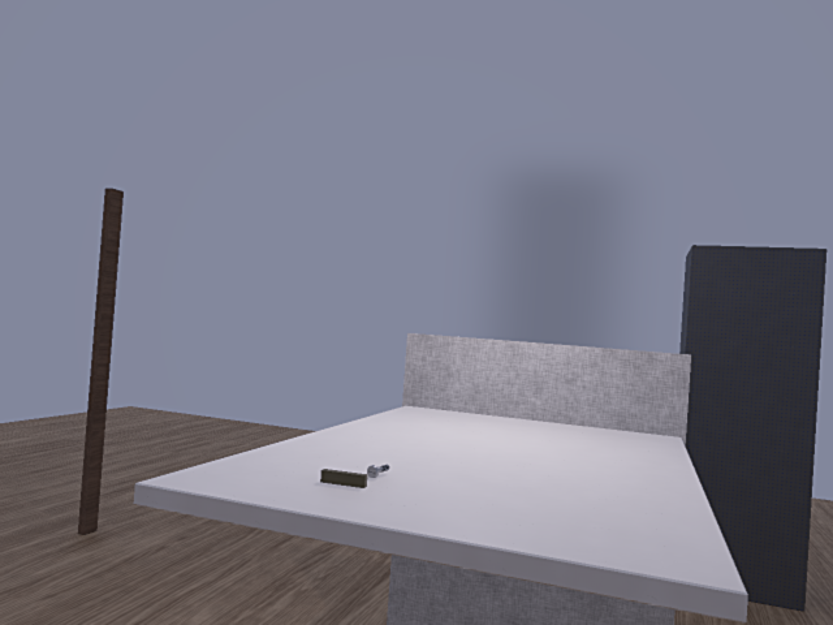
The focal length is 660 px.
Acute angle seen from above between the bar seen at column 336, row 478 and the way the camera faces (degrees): 76 degrees
